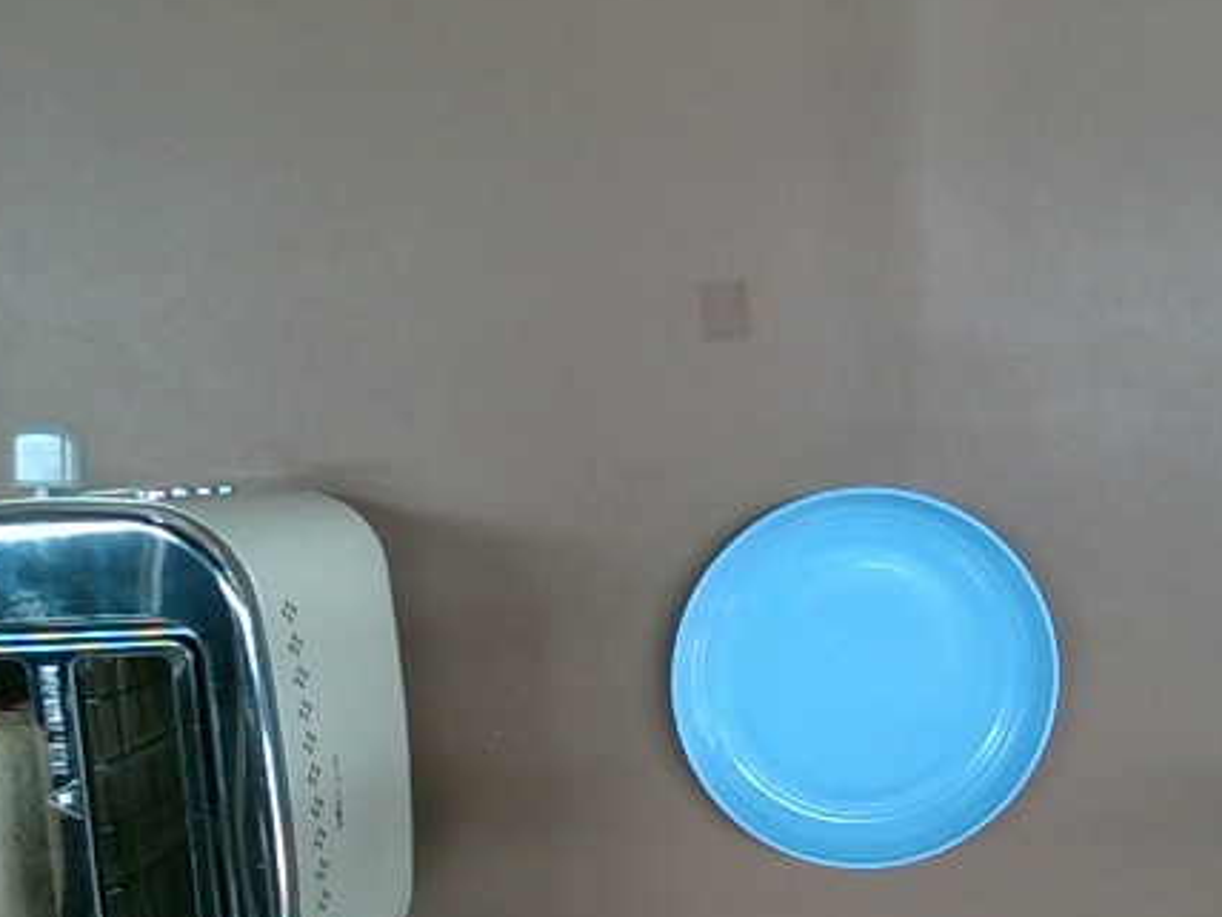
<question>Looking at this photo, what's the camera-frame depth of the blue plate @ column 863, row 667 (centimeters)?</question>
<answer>58.3 centimeters</answer>
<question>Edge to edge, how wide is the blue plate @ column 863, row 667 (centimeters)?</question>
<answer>19.9 centimeters</answer>
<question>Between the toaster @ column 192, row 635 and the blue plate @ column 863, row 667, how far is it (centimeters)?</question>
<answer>32.2 centimeters</answer>
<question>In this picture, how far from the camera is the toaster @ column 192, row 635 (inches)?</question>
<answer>15.6 inches</answer>
